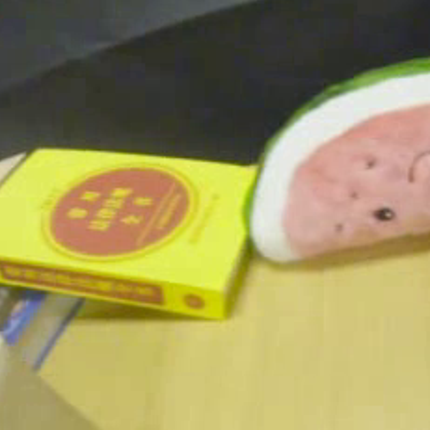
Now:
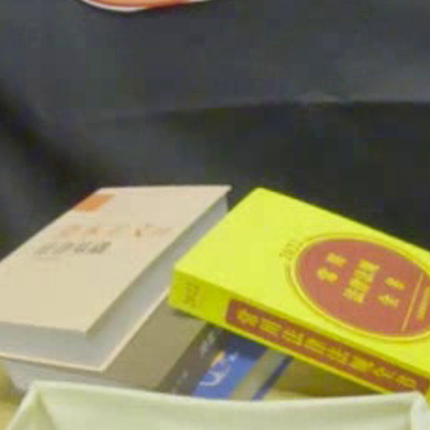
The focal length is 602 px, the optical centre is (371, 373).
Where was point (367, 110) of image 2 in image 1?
[138, 44]
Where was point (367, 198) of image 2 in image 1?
[176, 119]
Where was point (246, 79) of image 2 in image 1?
[30, 53]
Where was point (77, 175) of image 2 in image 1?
out of view
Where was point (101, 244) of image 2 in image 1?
out of view
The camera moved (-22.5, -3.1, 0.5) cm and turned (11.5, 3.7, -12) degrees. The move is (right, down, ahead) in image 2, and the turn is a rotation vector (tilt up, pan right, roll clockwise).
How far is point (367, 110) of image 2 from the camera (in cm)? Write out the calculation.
Same point in image 1: (138, 44)
Lens distortion: too large to triangulate
Estimated depth ≈ 63.7 cm
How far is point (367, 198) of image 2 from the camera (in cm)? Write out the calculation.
Same point in image 1: (176, 119)
Lens distortion: too large to triangulate
Estimated depth ≈ 71.1 cm
